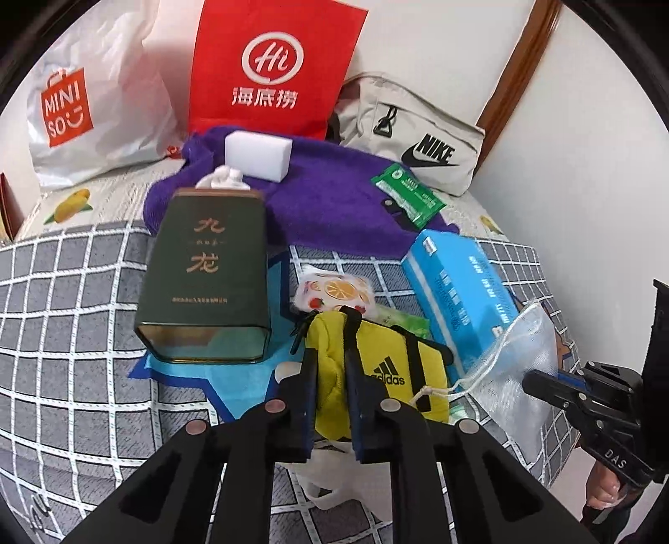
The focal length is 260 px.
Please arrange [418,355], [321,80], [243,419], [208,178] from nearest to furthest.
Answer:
[243,419] < [418,355] < [208,178] < [321,80]

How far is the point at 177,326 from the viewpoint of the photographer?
0.114 metres

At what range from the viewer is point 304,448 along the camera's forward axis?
0.064 meters

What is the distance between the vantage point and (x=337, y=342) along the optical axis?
12.2cm

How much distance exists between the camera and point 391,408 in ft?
0.251

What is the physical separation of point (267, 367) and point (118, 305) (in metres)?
0.133

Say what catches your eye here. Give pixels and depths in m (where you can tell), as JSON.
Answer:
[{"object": "white miniso bag", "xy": [84, 117]}, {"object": "blue tissue pack", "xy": [460, 293], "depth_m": 0.204}, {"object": "red paper bag", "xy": [268, 71]}, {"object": "white sponge block", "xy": [257, 155], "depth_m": 0.270}, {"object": "green sachet", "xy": [408, 195], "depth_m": 0.351}, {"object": "fruit-print packet", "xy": [335, 289]}]

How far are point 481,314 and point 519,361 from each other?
0.212ft

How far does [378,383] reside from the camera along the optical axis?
0.302ft

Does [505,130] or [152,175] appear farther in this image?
[505,130]

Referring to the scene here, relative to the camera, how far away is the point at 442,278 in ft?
0.724

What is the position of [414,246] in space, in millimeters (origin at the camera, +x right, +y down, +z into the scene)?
(89, -47, 259)

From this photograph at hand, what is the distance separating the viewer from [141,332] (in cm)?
11.4

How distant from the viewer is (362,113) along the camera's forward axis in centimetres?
36.3

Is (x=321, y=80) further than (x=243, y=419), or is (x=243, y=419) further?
(x=321, y=80)

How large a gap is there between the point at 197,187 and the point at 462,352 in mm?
267

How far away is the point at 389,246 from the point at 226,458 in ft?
0.805

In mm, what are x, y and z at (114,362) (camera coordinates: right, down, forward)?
(-157, 52, 133)
